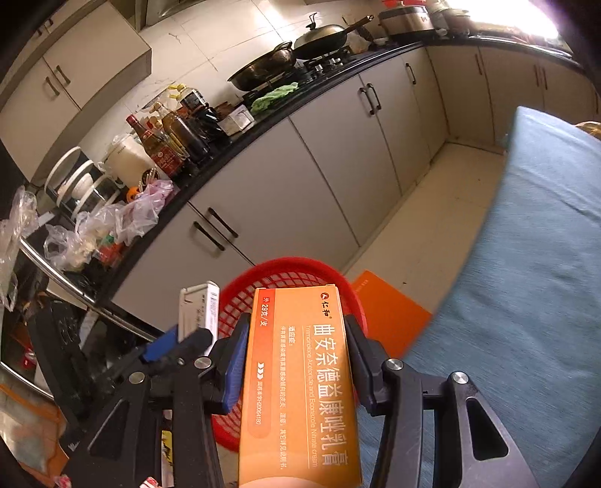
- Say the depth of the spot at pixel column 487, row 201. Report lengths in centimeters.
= 86.5
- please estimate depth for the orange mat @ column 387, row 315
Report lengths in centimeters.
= 34.1
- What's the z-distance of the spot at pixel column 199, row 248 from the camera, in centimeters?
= 63.7
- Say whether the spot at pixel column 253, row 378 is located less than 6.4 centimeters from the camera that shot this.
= No
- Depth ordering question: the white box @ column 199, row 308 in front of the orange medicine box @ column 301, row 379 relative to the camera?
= No
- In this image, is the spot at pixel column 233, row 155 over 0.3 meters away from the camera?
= Yes
